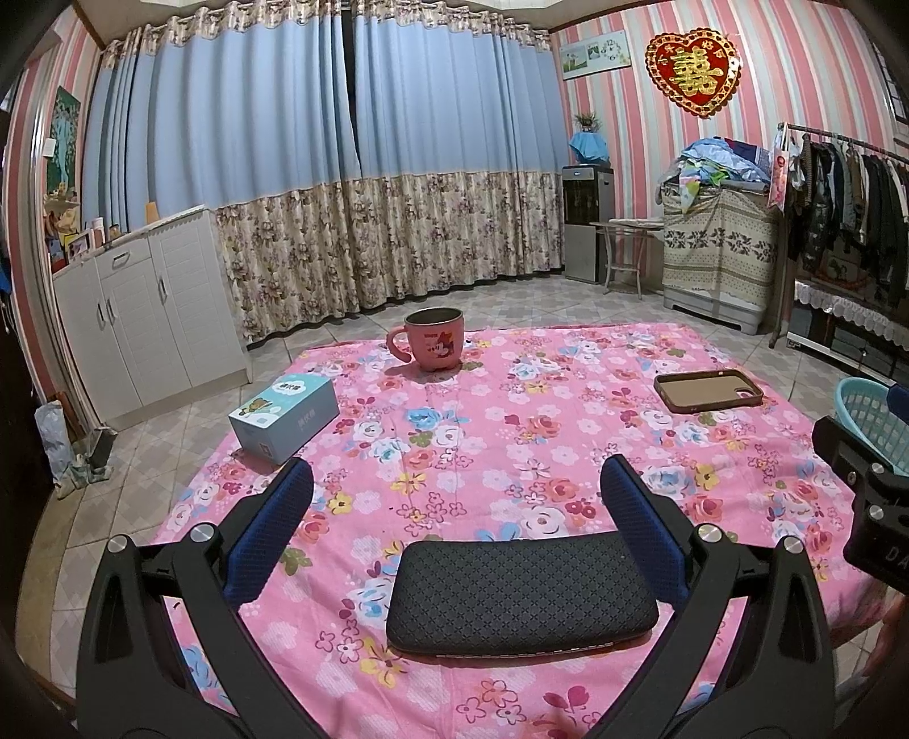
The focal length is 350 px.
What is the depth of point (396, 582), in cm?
17.7
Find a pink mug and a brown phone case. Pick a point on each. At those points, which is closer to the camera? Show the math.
Pink mug: pixel (434, 340), depth ≈ 44.6 cm
Brown phone case: pixel (708, 390), depth ≈ 35.3 cm
Comparison: 35.3 < 44.6
Answer: brown phone case
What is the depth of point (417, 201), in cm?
236.5
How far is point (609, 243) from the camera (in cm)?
252.0
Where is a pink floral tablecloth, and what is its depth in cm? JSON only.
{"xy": [511, 431], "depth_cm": 33.9}
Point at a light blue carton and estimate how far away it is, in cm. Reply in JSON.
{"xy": [283, 418], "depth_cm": 31.4}
